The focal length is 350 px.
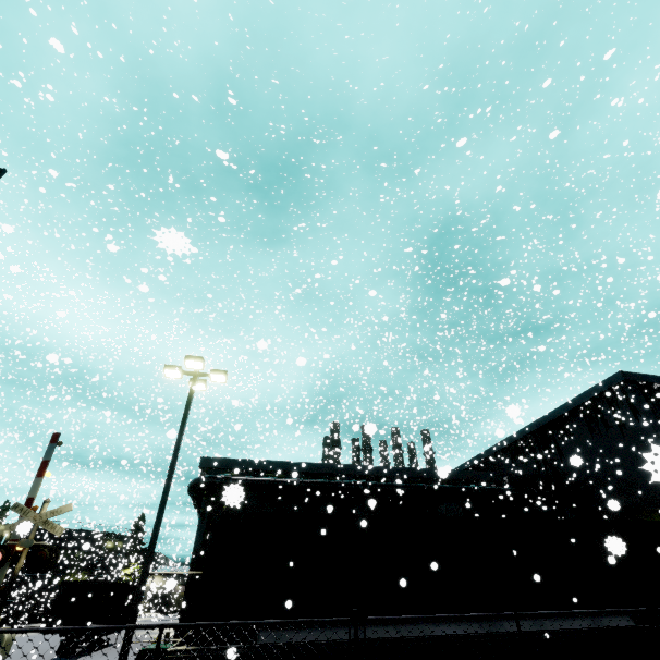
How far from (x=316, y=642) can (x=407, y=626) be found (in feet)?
7.43

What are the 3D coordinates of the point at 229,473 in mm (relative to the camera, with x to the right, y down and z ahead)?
(-7542, 10715, 26045)

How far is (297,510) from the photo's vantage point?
2553 centimetres

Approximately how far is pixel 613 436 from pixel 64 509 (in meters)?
34.9

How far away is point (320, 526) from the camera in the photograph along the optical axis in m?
9.26

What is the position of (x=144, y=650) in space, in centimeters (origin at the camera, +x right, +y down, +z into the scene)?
(-602, 1039, 1125)

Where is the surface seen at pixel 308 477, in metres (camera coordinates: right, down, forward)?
(-1.67, 11.53, 27.06)

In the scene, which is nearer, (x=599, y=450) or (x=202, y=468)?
(x=202, y=468)

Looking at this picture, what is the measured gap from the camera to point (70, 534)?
57.3 m

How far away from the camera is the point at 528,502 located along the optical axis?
2933 cm

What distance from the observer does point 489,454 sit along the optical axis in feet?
129

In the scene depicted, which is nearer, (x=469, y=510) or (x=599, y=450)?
(x=469, y=510)

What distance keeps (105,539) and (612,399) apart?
75945 mm

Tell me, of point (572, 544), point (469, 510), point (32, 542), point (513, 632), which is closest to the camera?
point (513, 632)

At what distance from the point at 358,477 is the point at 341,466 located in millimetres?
2893

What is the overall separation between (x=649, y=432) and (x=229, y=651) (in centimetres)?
3002

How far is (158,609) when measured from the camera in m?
57.9

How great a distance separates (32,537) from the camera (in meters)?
11.6

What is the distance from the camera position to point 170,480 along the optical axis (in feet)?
39.0

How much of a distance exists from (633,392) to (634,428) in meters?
2.68

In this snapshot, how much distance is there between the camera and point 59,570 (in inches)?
2143

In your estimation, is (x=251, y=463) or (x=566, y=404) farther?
(x=566, y=404)

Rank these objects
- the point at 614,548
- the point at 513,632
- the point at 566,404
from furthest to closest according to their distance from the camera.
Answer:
1. the point at 566,404
2. the point at 513,632
3. the point at 614,548
